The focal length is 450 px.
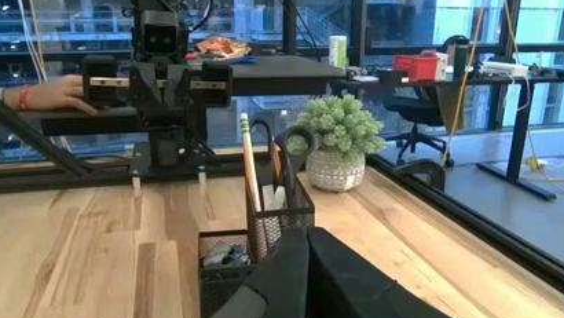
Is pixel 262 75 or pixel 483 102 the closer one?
pixel 262 75

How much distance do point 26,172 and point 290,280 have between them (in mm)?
758

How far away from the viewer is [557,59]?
4.488 m

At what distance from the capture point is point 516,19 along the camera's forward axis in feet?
13.914

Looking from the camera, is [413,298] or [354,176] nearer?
[413,298]

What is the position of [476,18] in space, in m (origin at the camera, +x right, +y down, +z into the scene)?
(1.741, -1.256, 4.069)

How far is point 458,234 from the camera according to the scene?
1.811 feet

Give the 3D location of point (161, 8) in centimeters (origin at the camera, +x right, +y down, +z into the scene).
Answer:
(-16.4, -20.3, 60.4)

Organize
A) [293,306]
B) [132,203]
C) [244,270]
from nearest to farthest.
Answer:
[293,306], [244,270], [132,203]

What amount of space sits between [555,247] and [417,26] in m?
2.292

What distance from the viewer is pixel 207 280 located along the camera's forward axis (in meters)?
0.399

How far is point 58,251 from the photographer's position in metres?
0.498

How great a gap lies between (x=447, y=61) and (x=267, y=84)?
1.987 meters

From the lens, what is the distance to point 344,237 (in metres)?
0.541

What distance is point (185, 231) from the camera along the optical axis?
553 millimetres

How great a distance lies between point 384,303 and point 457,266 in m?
0.456

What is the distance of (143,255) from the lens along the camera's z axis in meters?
0.495

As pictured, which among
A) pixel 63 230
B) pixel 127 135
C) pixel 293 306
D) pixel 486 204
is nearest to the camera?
pixel 293 306

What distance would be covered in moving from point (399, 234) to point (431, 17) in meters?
3.833

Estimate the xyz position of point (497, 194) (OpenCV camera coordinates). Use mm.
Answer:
(1441, 241, 3026)

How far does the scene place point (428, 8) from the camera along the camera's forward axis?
393.4 centimetres

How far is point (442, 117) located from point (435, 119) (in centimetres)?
7.7

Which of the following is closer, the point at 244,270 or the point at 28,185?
the point at 244,270
